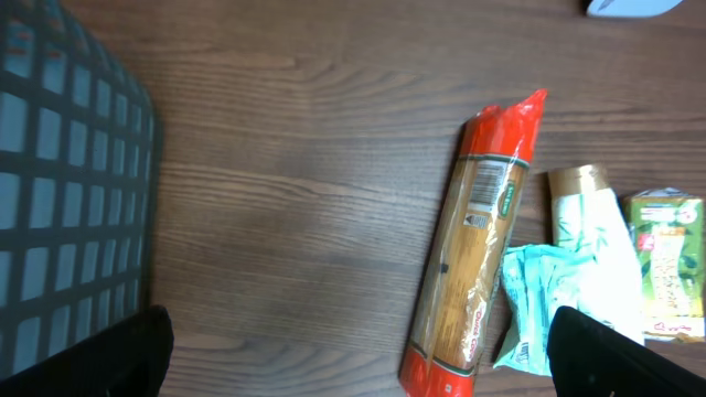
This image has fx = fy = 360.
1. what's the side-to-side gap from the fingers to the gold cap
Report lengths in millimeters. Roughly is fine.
right: 209 mm
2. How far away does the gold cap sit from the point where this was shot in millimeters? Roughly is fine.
approximately 330 mm
